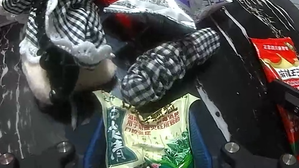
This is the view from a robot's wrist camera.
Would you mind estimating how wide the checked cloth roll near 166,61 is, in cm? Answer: 2.8
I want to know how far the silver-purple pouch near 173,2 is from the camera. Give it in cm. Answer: 14.0
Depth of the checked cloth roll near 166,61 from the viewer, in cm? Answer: 12.7
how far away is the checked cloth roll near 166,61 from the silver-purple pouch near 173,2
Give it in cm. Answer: 4.4
